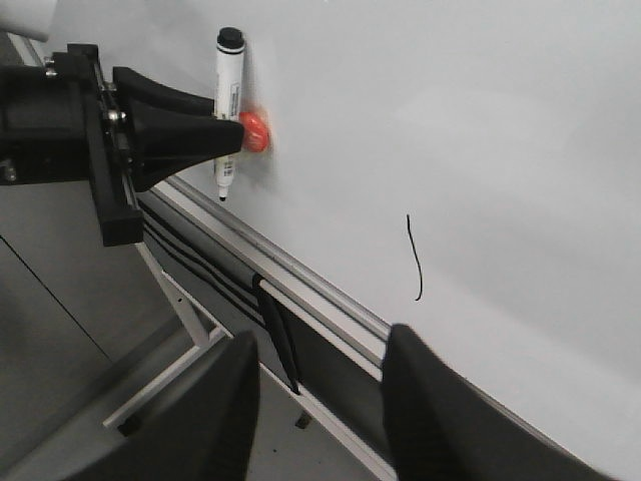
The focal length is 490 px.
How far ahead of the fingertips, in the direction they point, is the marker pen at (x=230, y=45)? 19.8 cm
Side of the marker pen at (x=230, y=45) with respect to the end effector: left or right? Left
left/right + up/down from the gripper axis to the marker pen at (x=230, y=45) 5.0 cm left and 7.1 cm up
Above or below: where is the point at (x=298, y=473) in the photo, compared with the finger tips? Below
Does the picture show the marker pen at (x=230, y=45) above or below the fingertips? Above
